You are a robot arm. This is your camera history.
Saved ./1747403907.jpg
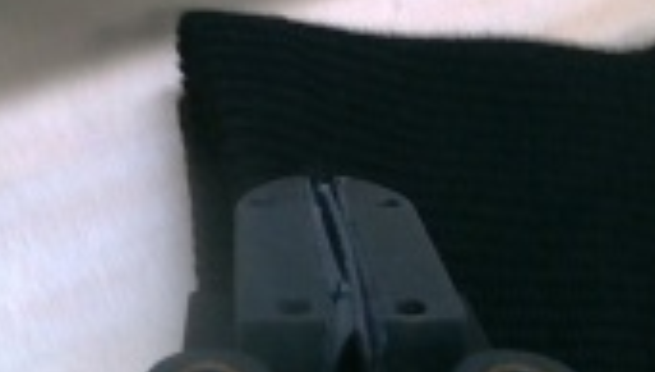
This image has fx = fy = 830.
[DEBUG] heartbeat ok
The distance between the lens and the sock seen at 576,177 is 6.1 in.
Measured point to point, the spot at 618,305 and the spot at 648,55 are 2.4 in apart.
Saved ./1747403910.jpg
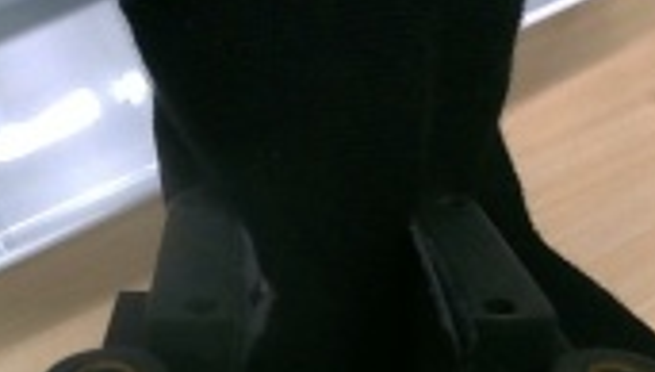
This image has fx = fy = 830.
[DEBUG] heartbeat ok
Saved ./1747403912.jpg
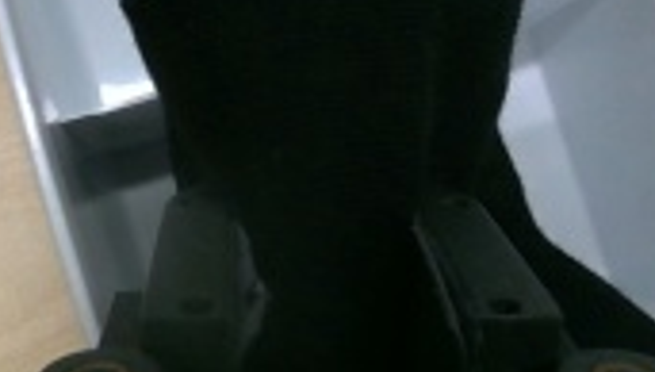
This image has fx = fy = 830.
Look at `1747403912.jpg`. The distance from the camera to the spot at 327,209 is 3.7 in.
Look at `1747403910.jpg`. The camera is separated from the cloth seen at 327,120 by 3.6 in.
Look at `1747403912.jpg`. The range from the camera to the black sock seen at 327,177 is 3.6 in.
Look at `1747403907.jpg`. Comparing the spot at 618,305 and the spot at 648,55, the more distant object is the spot at 648,55.
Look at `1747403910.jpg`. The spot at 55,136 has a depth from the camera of 9.9 in.
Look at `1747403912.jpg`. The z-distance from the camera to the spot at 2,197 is 7.6 in.
